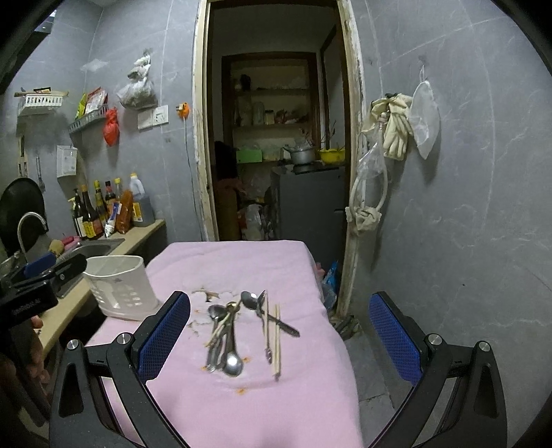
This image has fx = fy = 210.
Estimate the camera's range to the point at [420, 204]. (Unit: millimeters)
633mm or so.
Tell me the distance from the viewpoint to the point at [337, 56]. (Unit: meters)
1.182m from the camera.
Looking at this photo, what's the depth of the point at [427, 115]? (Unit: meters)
Approximately 0.443m.
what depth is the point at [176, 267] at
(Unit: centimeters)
53.5cm from the camera.
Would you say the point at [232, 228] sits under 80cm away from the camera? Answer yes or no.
No
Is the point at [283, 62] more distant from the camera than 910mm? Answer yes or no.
Yes
